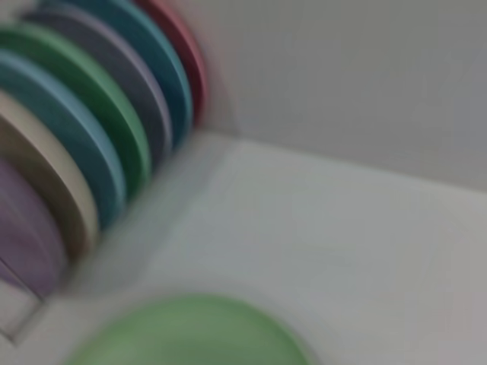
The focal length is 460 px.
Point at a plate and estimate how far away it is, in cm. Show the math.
Position in the image: (53, 103)
Endpoints: (11, 52), (123, 207)
Span in pixels = √((123 − 11)² + (207 − 52)²) = 191 px
Actual span ≈ 14.8 cm
Distance = focal length × actual span ÷ span in pixels = 460 × 14.8 ÷ 191 = 35.6 cm
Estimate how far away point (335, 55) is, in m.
0.399
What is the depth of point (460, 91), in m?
0.380
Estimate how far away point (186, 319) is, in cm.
39.3
